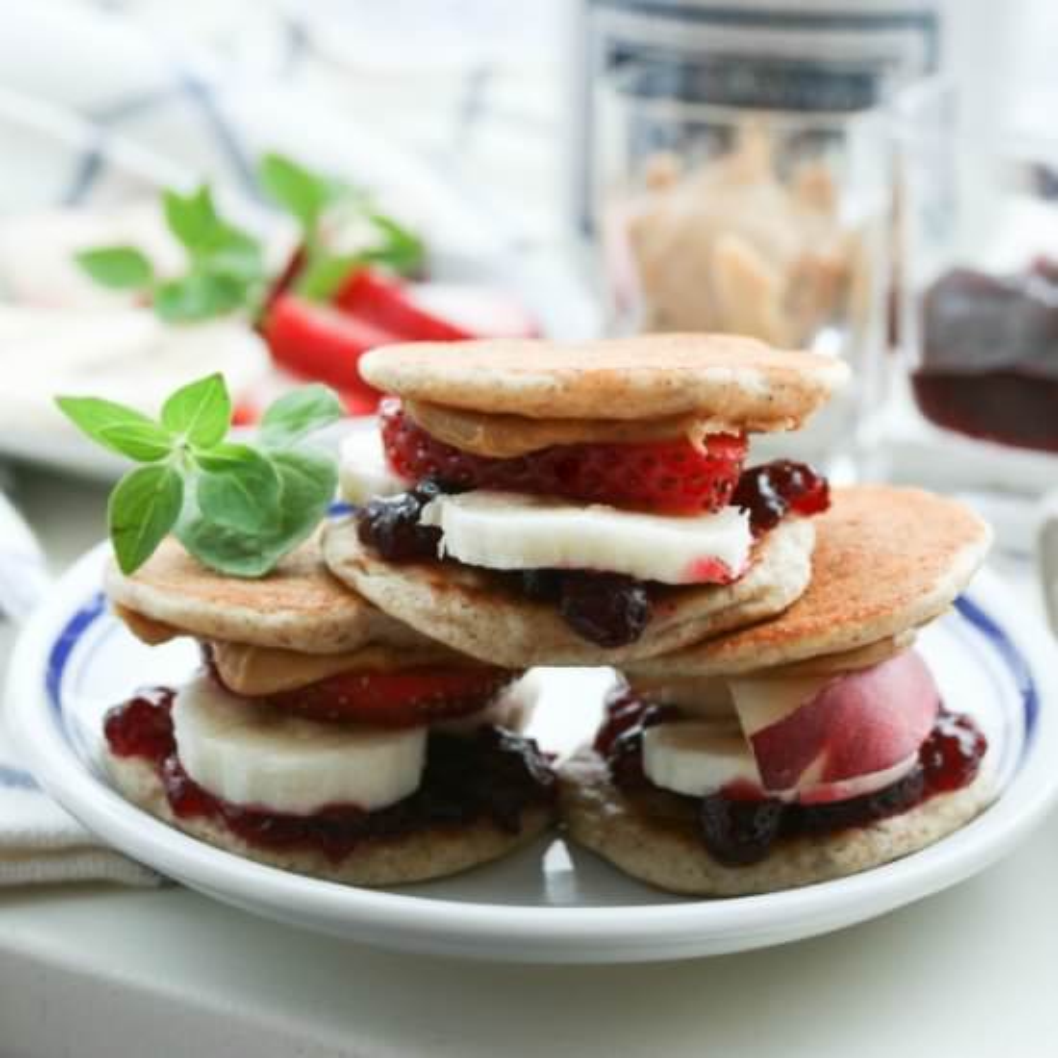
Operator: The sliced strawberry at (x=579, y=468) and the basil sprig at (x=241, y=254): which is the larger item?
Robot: Going with the basil sprig.
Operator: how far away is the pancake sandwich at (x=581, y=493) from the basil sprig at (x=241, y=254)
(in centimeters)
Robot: Somewhere around 29.7 centimeters.
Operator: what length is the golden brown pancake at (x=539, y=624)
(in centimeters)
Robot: About 6.5 centimeters, I think.
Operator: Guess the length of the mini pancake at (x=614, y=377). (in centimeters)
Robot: I make the mini pancake at (x=614, y=377) about 6.9 centimeters.
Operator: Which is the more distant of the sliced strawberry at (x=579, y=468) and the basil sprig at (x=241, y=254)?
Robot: The basil sprig sits farther back.
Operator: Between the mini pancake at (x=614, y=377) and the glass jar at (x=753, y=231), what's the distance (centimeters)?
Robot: Roughly 28.8 centimeters.
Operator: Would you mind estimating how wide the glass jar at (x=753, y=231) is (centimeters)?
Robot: I'd put it at 7.1 centimeters.
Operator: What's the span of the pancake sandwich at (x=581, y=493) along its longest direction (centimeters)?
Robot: It's about 7.1 centimeters long.
